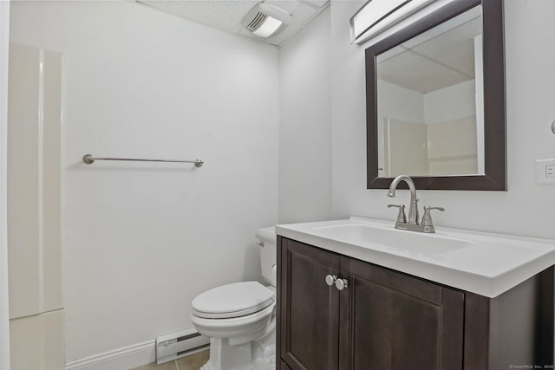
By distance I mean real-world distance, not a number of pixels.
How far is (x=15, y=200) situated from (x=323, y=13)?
195 centimetres

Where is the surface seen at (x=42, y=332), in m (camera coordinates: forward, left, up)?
(1.26, 1.07, -0.67)

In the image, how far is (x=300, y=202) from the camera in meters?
2.01

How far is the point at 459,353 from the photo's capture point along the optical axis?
60 cm

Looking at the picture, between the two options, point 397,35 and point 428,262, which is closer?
point 428,262

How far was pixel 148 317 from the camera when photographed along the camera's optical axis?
1.73 meters

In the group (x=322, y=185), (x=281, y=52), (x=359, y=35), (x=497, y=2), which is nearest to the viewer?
(x=497, y=2)

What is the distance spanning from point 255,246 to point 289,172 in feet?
2.06

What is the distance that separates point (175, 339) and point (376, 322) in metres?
1.46

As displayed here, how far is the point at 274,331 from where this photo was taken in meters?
1.75

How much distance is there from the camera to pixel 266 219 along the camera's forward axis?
85.9 inches

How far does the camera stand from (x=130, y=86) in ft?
5.53

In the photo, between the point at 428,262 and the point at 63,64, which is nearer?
the point at 428,262

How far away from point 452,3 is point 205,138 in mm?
1500

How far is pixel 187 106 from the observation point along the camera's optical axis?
186cm

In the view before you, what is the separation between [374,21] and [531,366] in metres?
1.45

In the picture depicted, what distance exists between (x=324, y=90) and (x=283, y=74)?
1.84 feet

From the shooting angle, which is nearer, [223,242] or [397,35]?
[397,35]

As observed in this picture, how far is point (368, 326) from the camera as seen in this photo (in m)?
0.81

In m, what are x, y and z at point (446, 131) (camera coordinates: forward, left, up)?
(1.13, -0.69, 0.22)

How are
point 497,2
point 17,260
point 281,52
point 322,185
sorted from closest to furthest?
point 497,2 < point 17,260 < point 322,185 < point 281,52

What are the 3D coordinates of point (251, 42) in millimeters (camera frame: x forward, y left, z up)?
(2123, 196, 1090)

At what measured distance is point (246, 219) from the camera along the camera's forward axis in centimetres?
209
